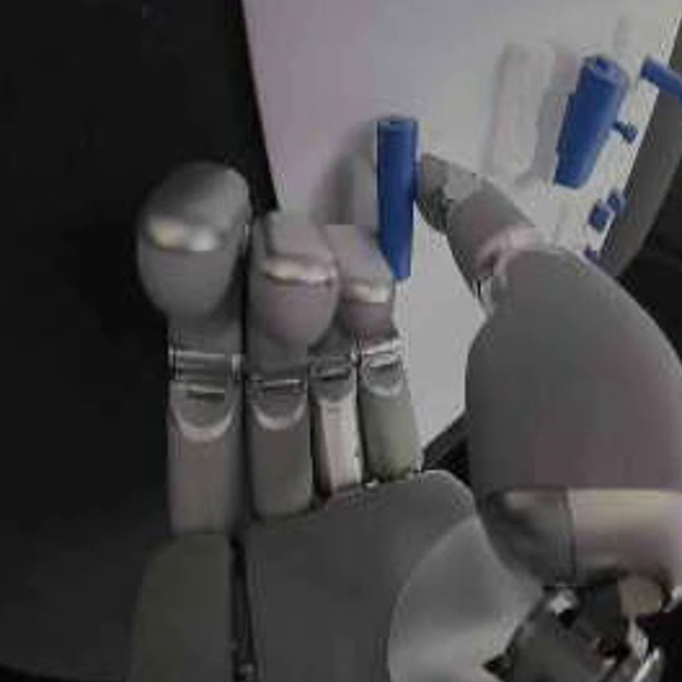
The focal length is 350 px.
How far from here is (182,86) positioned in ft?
0.287

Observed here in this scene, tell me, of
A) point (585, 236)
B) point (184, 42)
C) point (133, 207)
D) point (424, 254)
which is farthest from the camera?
point (585, 236)

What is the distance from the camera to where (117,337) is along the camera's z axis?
126 mm

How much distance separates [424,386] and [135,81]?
0.245 m

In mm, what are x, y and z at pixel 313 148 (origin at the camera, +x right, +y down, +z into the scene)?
(-11, -53, 114)

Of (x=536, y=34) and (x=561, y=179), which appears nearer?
(x=536, y=34)

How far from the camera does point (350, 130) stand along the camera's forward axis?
0.115 meters

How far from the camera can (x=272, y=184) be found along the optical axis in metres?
0.122

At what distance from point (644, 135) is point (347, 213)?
38.0 cm

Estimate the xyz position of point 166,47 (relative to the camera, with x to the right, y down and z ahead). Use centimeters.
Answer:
(-5.3, -6.2, 7.9)

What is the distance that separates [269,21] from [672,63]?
0.416 metres

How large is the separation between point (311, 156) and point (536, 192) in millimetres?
162

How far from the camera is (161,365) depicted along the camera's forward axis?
146 mm

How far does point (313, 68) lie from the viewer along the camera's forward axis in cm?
9.6

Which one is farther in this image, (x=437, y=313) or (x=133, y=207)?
(x=437, y=313)

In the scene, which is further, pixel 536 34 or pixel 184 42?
pixel 536 34

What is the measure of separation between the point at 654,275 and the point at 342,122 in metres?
1.399

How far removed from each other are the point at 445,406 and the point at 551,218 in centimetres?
17.5

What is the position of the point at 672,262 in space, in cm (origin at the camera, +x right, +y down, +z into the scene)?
(129.8, -20.7, 93.0)

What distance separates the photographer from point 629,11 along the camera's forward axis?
0.125 m

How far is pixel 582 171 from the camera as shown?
0.151 metres

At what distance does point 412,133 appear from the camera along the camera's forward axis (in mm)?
109

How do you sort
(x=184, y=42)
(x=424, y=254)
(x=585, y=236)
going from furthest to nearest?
(x=585, y=236) > (x=424, y=254) > (x=184, y=42)
